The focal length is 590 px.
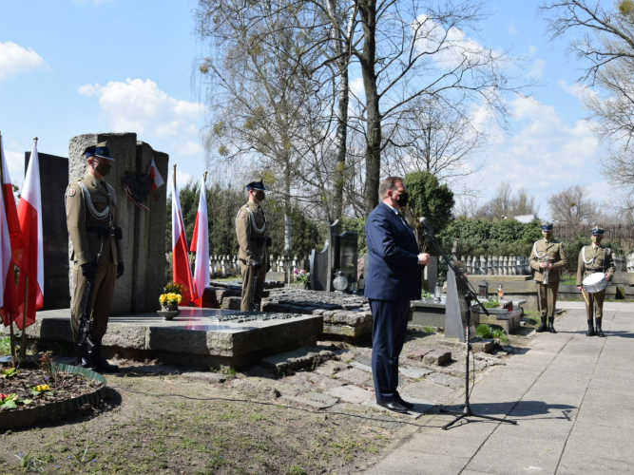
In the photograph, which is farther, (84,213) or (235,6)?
(235,6)

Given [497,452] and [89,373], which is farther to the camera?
[89,373]

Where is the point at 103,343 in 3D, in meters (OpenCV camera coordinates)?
(-2.31, 1.15, 6.31)

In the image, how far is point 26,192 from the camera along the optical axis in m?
5.97

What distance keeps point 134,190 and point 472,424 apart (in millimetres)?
4788

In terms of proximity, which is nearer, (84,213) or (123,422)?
(123,422)

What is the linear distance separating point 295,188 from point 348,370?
13461 millimetres

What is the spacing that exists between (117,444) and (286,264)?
1993cm

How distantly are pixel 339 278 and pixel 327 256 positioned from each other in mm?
651

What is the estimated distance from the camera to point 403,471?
3687 millimetres

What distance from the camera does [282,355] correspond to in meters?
6.45

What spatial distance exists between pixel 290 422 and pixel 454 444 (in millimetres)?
1211

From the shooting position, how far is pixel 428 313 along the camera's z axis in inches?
408

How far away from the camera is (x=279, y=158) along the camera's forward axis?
1662 centimetres

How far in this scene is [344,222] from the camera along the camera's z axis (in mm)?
25804

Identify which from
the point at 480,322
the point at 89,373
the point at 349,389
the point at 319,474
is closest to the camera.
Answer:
the point at 319,474

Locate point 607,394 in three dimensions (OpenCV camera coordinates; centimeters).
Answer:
(291, 157, 597)

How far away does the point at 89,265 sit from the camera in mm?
5503

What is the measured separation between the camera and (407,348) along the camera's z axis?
808 cm

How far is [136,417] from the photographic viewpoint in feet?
13.4

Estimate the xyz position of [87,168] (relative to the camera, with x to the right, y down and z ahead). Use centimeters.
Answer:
(-251, -76, 639)

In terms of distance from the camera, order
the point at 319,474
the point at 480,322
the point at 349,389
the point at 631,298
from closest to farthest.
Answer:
the point at 319,474 → the point at 349,389 → the point at 480,322 → the point at 631,298

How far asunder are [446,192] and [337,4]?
6.65 m
